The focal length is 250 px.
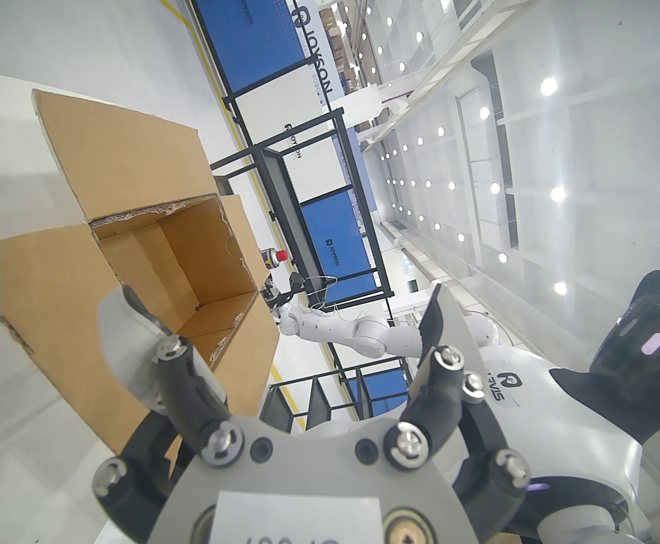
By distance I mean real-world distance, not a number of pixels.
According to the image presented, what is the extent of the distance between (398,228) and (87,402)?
6957 millimetres

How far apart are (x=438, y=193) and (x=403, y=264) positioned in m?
1.829

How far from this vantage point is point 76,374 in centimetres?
16.4

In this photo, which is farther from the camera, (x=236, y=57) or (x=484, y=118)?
(x=484, y=118)

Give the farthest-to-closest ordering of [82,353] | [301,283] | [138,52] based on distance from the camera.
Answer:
1. [138,52]
2. [301,283]
3. [82,353]

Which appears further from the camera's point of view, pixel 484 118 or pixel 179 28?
pixel 484 118

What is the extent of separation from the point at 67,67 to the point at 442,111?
5.759 m

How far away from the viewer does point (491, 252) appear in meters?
4.989

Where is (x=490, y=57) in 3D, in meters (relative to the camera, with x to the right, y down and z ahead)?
(2.834, -3.554, 3.663)

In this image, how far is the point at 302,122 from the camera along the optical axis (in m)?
2.783

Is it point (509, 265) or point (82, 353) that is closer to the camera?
point (82, 353)

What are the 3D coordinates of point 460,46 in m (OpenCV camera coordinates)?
(2.233, -3.544, 3.510)

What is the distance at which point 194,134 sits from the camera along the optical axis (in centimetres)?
44.6

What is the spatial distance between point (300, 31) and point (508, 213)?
14.619 ft

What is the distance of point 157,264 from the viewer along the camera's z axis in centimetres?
49.5

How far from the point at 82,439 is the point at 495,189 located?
18.931 ft

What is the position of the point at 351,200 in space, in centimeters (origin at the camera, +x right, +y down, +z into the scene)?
(44.9, -94.5, 306.6)

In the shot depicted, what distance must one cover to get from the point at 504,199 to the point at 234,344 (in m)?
5.581

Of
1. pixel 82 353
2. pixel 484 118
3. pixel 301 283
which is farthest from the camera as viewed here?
pixel 484 118

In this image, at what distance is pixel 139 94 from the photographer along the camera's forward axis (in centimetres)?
148.8

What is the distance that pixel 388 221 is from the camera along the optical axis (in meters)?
6.606

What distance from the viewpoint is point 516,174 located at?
13.201ft

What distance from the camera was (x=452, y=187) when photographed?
5.264m
